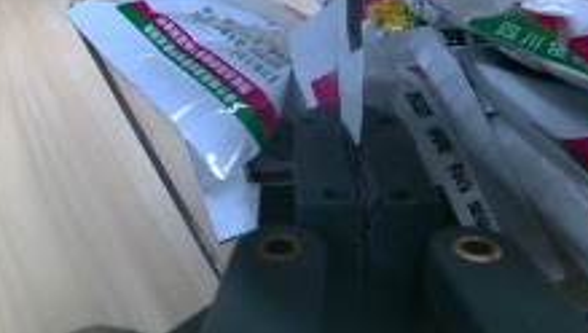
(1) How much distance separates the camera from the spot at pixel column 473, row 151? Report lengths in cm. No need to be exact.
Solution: Relative to the camera, the spot at pixel column 473, row 151 sits at a depth of 14 cm.
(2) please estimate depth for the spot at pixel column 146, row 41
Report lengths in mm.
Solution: The z-distance from the camera to the spot at pixel column 146, row 41 is 133 mm.
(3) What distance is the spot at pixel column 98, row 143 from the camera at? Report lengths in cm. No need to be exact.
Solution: The camera sees the spot at pixel column 98, row 143 at a depth of 22 cm.
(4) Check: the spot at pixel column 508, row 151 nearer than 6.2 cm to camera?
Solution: No.
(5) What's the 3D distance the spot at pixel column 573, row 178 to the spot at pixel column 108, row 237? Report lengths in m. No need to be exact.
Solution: The actual distance between the spot at pixel column 573, row 178 and the spot at pixel column 108, row 237 is close to 0.14 m.
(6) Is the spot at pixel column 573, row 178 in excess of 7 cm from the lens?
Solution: Yes.
